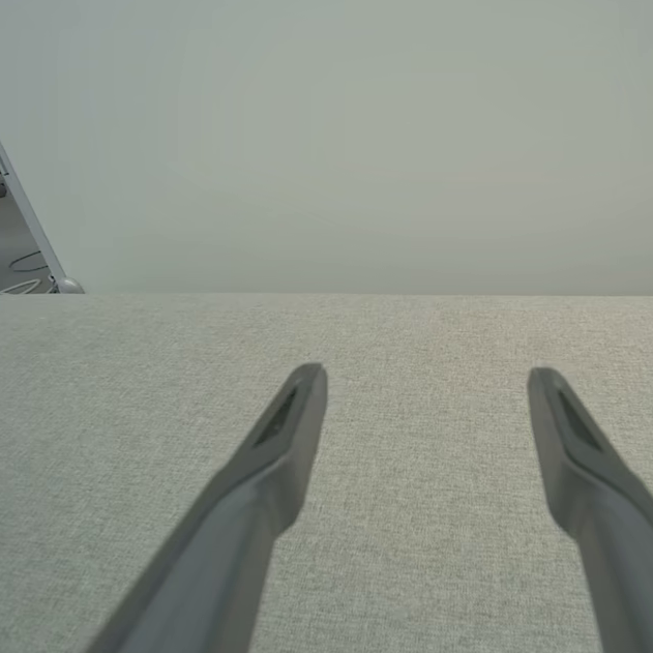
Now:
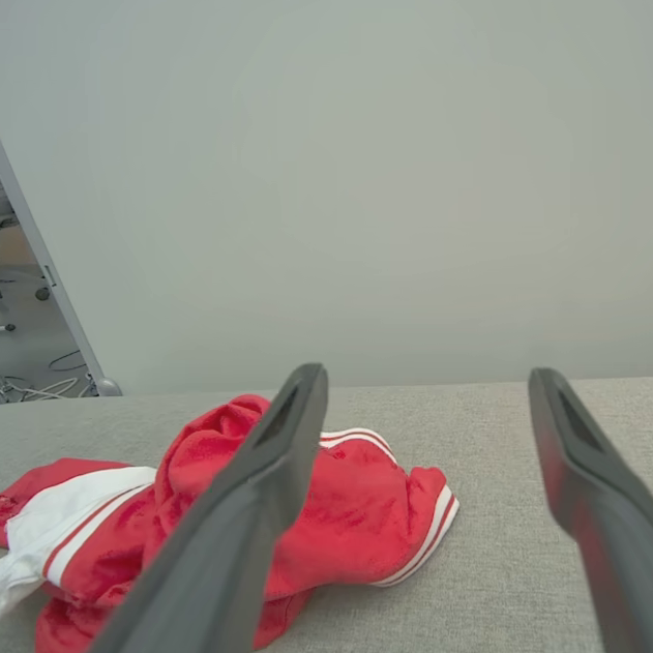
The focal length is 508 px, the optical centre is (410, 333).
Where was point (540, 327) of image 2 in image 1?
[523, 243]
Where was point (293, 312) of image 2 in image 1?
[265, 214]
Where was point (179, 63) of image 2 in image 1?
out of view
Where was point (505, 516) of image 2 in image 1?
[476, 422]
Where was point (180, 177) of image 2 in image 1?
[141, 55]
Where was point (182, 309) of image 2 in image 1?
[147, 207]
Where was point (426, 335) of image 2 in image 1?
[405, 246]
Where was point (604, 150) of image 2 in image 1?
[608, 51]
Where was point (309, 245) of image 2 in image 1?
[284, 141]
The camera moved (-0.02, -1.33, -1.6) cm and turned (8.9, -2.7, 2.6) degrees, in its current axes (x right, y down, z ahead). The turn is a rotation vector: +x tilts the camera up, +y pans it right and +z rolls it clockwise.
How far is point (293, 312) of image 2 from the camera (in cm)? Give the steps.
Match in image 1: (265, 214)
Lens distortion: small
Without the rotation = (265, 214) rotated by (-8.9, 2.7, -2.6) degrees = (290, 302)
Shift in y = 302 - 312 = -10 px
Pixels from centre = 302 - 333 = -31 px
Depth = (focal length * move down - pixels from centre * move ahead) / shift = (508 * (-1.33) - (-31) * (-1.6)) / (-10) = (-675.64 - 49.6) / (-10) = -725.24 / (-10) = 72.5 cm
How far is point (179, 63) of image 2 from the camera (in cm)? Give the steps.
Match in image 1: out of view, so can't triangulate
Estimated depth: about 60.7 cm
